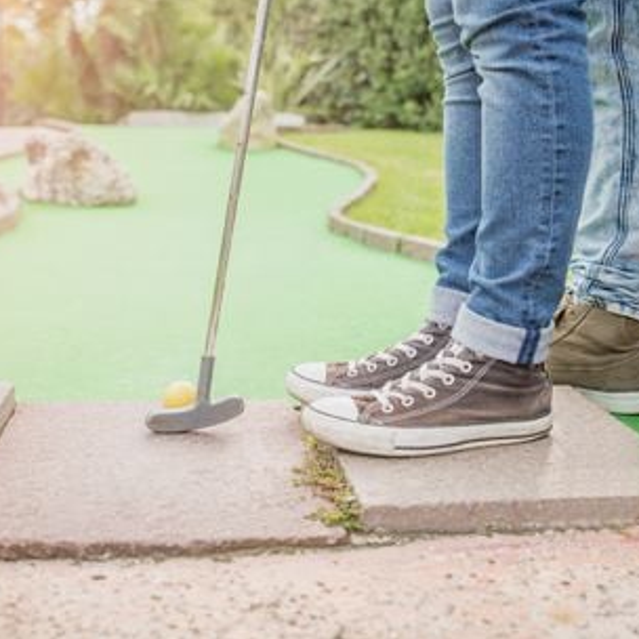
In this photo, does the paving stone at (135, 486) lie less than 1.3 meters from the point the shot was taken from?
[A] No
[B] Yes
[A] No
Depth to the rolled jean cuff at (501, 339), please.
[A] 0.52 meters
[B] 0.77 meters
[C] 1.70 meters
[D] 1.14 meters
[C] 1.70 meters
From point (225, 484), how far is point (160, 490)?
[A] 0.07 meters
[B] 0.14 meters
[A] 0.07 meters
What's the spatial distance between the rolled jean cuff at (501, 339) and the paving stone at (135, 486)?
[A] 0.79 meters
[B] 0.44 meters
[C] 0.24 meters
[B] 0.44 meters
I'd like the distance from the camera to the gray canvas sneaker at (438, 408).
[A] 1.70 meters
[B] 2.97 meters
[A] 1.70 meters
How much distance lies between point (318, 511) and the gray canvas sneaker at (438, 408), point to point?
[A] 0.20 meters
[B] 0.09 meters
[A] 0.20 meters
